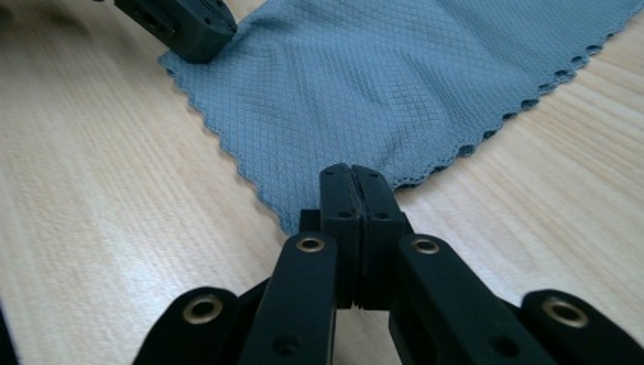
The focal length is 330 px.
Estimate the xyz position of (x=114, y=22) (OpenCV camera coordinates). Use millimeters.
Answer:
(-105, -81, 166)

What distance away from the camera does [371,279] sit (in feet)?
0.242

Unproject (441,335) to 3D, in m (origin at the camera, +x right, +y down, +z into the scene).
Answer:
(0.018, 0.023, 0.050)

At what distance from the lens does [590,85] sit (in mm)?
145

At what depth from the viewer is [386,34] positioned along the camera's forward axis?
15.8 cm

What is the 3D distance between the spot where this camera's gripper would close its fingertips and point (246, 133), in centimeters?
4.4

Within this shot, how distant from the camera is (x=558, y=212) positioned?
0.377ft

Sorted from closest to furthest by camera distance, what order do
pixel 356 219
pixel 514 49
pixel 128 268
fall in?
pixel 356 219 → pixel 128 268 → pixel 514 49

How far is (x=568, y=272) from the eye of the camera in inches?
4.12

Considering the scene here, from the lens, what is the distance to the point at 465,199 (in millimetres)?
117

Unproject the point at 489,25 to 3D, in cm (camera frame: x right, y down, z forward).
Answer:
(8.2, -7.7, 16.0)

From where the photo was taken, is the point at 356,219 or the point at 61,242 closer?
the point at 356,219

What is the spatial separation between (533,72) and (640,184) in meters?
0.061

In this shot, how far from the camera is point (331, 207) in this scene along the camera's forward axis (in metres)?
0.076

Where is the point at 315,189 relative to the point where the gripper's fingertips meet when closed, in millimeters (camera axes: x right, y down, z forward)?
(-11, -4, -8)

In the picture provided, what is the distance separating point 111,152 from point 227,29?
2.61 inches

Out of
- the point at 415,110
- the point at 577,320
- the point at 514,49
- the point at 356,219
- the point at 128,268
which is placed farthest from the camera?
the point at 514,49

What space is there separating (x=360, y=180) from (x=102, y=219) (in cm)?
9.1

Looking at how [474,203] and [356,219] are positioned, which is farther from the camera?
[474,203]

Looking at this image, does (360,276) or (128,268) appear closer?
(360,276)

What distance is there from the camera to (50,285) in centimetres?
10.2

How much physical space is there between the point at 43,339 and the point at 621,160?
20.5 centimetres

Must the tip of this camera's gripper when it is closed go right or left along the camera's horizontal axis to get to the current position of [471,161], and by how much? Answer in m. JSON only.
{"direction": "right", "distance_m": 0.048}

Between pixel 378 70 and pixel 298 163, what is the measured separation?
63 millimetres

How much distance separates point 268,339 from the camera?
47mm

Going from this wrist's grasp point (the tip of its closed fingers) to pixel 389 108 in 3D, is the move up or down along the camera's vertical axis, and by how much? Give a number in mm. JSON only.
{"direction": "up", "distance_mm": 35}

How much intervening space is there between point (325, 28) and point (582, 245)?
13.7 cm
